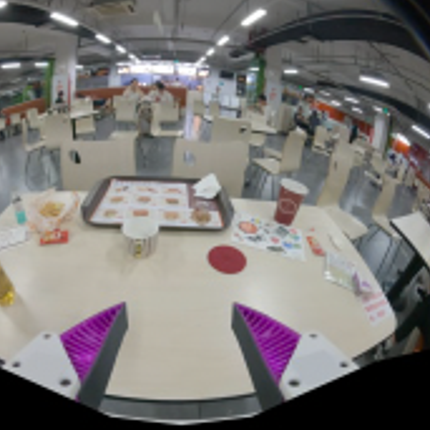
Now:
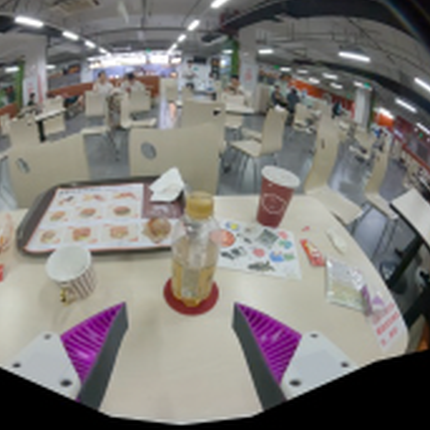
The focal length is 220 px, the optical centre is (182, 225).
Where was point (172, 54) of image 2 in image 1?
[199, 66]
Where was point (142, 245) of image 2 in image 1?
[190, 225]
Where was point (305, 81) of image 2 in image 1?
[327, 104]
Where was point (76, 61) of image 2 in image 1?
[105, 64]
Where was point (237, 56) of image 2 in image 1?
[263, 74]
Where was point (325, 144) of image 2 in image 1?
[338, 165]
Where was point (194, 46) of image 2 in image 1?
[222, 61]
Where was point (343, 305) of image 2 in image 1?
[336, 283]
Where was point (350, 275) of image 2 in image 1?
[345, 265]
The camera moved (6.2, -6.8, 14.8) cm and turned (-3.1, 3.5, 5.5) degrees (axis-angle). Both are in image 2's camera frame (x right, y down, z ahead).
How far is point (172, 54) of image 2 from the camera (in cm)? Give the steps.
In image 1: (199, 66)
Lens distortion: too large to triangulate
Depth by eye ≈ 558.6 cm
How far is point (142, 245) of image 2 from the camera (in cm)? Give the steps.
In image 1: (190, 225)
Lens distortion: small
Without the rotation = (190, 225) rotated by (3.1, -3.5, -5.5) degrees = (176, 213)
Shift in x = 176 - 142 = 34 px
Pixels from centre = 176 - 182 = -6 px
Depth = (focal length * move right - pixels from centre * move ahead) / shift = (220 * 6.2 - (-6) * 14.8) / 34 = (1364 - (-88.8)) / 34 = 1452.8 / 34 = 42.7 cm
